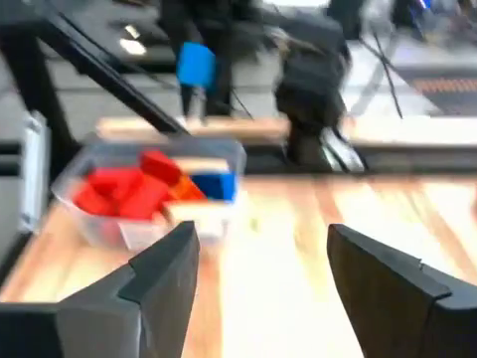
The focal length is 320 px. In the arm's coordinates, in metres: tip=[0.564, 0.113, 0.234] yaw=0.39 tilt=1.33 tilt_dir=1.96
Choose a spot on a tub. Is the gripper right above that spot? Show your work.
Tub: at (137, 224)
Where the gripper would land: below the picture
Offset right in the picture ≈ -0.117 m
Offset up in the picture ≈ 0.180 m
Picture right, in the arm's axes = (cos(yaw), sin(yaw)) = (cos(0.39), sin(0.39)) = (0.925, 0.380)
Picture up, in the arm's axes = (-sin(yaw), cos(yaw)) = (-0.380, 0.925)
Move = offset right × picture right + offset up × picture up = -0.117 × (0.925, 0.380) + 0.180 × (-0.380, 0.925) = (-0.177, 0.122) m
Goal = tip + move = (0.564, 0.113) + (-0.177, 0.122) = (0.387, 0.235) m
Length of the move = √((-0.177)² + 0.122²) = 0.215 m
Lined up (within 0.02 m)? 0.215 ≥ 0.02, so no
